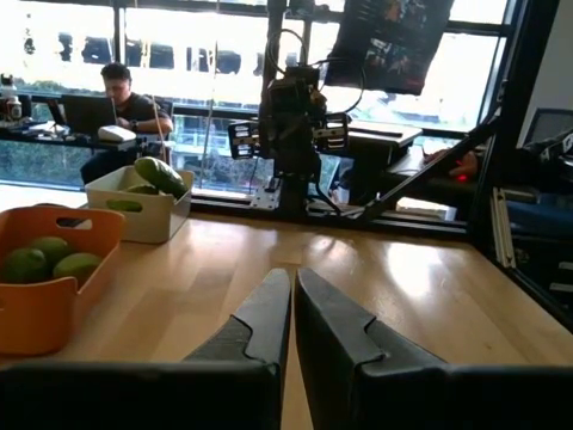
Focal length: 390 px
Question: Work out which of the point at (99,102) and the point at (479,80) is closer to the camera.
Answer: point at (99,102)

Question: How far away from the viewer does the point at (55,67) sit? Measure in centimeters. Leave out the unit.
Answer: 293

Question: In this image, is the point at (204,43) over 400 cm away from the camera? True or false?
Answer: false

